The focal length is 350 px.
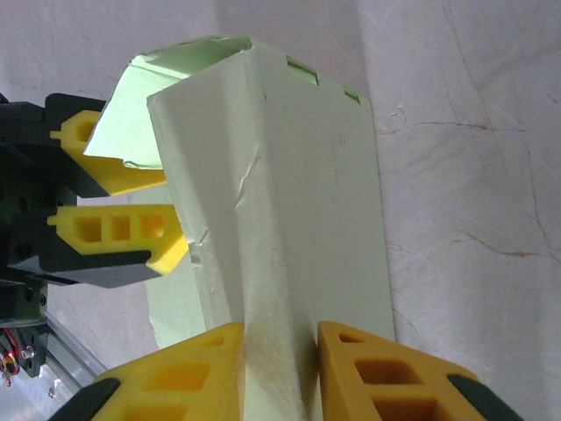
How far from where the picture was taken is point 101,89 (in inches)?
10.32

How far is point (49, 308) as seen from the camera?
0.35m

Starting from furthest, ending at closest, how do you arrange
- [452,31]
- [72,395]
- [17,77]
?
[72,395]
[17,77]
[452,31]

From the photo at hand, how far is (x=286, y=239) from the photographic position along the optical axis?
0.08 meters

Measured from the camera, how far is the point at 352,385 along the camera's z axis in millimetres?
60

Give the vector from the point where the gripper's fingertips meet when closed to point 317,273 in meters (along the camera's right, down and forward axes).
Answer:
(0.010, -0.018, 0.005)

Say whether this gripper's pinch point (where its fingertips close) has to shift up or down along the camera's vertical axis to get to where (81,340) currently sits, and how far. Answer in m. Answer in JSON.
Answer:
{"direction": "down", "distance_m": 0.089}

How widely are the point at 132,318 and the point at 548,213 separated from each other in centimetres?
28.2

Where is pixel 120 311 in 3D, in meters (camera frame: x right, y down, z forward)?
(-0.132, 0.084, 0.289)

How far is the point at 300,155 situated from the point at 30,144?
4.56 inches

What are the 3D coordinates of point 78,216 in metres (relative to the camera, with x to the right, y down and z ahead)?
(-0.078, 0.002, 0.134)

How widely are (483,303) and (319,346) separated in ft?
0.34

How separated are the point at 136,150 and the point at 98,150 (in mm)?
15

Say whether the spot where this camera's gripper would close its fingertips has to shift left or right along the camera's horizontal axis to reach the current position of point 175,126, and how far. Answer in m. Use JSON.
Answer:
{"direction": "left", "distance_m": 0.029}

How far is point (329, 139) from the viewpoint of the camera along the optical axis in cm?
11.3

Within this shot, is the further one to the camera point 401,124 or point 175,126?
point 401,124

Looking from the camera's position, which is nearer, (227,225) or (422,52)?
(227,225)

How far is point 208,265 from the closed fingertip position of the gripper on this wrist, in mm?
29

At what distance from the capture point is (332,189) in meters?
0.11

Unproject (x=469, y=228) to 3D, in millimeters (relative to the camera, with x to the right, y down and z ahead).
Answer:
(84, 7, 148)

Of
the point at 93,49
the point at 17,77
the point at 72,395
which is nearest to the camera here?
the point at 93,49

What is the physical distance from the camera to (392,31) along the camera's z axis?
0.504ft

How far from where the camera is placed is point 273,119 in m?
0.08

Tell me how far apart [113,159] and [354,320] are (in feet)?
0.41

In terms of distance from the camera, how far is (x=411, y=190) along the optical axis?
0.16 m

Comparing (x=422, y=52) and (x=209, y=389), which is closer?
(x=209, y=389)
